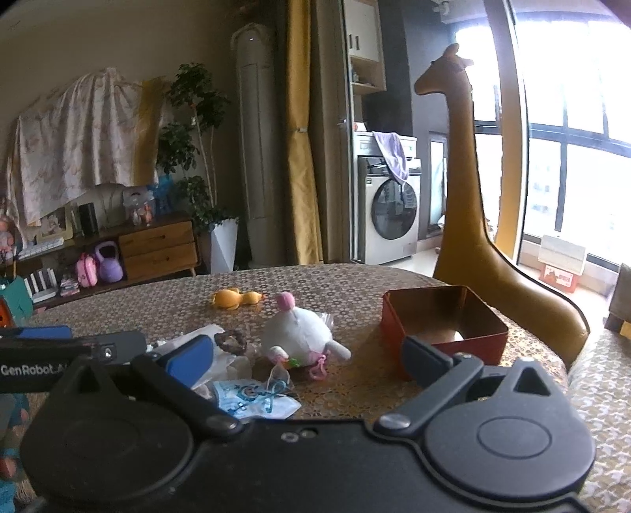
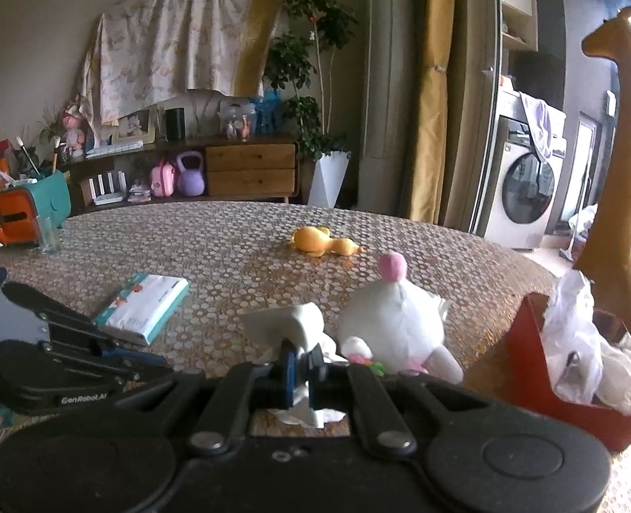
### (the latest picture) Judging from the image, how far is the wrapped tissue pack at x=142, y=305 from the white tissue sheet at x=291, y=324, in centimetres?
About 28cm.

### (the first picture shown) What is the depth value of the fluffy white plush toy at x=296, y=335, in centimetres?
About 39cm.

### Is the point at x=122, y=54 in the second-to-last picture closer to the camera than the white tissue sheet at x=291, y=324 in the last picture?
No.

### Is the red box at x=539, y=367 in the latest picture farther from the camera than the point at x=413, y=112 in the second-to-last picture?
No.

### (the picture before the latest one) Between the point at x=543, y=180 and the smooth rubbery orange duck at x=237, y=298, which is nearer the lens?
The smooth rubbery orange duck at x=237, y=298.

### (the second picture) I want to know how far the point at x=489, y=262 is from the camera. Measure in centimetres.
About 52cm.

